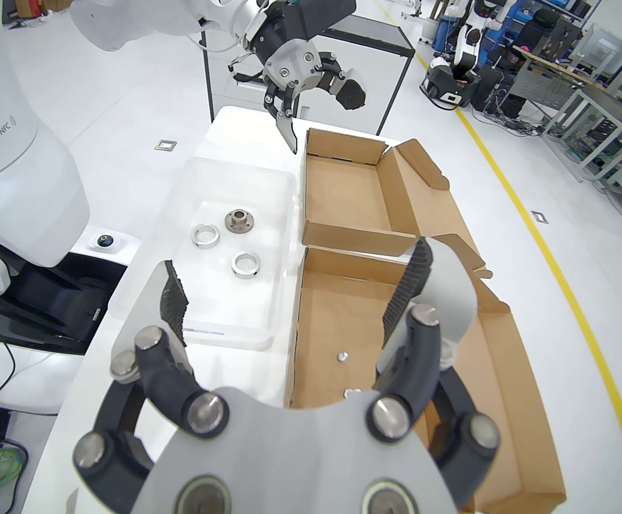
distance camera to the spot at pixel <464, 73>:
9 ft
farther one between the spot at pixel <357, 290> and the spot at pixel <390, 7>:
The spot at pixel <390, 7>
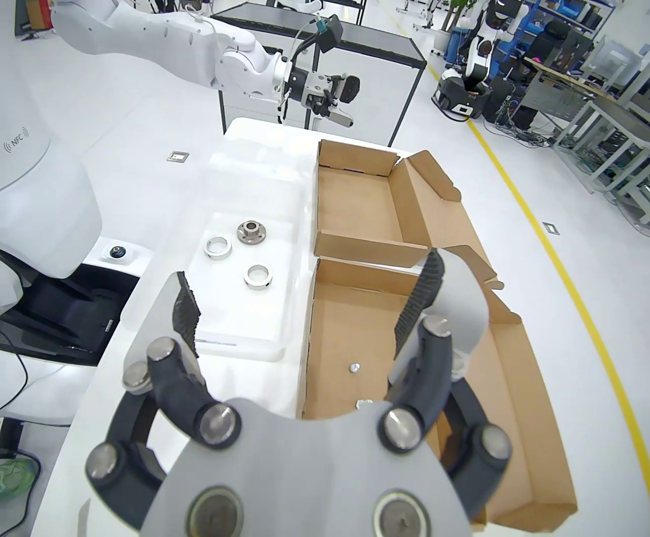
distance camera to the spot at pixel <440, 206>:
2 ft
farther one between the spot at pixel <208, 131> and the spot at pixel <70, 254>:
The spot at pixel <208, 131>
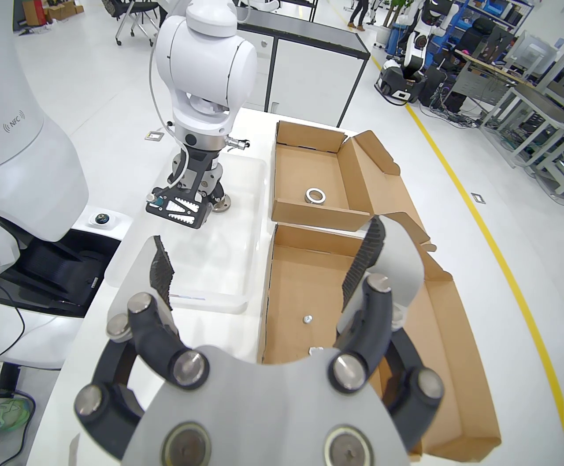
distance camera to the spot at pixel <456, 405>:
1 ft
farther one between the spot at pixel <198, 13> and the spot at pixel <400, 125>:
The spot at pixel <400, 125>
